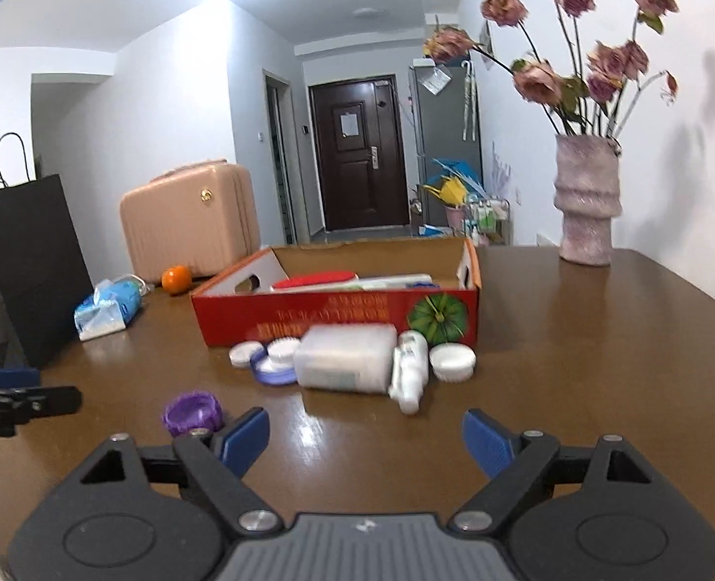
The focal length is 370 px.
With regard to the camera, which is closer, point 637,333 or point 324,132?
point 637,333

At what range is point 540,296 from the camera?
0.465 meters

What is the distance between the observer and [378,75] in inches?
166.56

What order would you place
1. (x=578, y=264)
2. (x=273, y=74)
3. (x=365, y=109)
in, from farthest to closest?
(x=365, y=109) → (x=273, y=74) → (x=578, y=264)

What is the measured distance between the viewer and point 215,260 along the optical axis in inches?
28.19

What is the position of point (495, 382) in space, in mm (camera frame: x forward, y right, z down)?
(299, 122, 80)

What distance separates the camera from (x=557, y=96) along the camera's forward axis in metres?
0.400

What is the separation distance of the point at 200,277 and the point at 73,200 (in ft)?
12.361

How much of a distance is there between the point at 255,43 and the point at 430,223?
8.288 ft

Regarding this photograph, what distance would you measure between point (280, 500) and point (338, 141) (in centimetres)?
495.4

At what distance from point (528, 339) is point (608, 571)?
0.360 meters

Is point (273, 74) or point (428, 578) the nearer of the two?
point (428, 578)

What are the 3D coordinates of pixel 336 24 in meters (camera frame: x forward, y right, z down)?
(3.419, -0.267, -3.120)

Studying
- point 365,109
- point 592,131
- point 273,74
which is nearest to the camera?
point 592,131

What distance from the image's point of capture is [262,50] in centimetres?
310.5

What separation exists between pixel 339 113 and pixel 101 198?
3.139 meters

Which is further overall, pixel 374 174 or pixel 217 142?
pixel 374 174

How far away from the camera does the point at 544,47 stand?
104.7cm

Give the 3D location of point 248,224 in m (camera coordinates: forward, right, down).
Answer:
(0.759, -0.236, -0.145)

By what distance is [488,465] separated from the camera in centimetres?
10.0

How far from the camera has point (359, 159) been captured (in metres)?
4.705

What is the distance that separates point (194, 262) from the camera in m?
0.723

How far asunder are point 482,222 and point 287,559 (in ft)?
6.920
